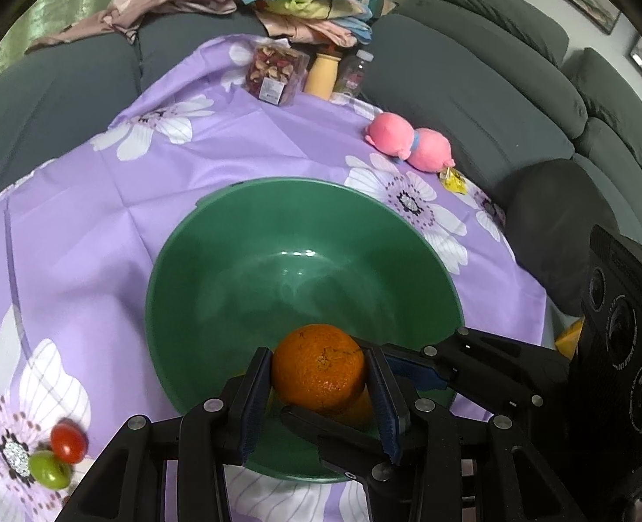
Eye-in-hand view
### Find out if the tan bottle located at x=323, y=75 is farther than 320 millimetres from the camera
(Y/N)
Y

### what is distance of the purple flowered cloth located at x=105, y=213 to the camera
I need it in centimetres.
21.5 centimetres

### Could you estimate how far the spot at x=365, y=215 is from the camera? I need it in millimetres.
223 millimetres

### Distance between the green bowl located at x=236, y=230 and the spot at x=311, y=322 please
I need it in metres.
0.098 metres

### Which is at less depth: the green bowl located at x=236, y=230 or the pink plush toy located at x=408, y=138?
the green bowl

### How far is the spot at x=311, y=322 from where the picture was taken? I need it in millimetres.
223 millimetres

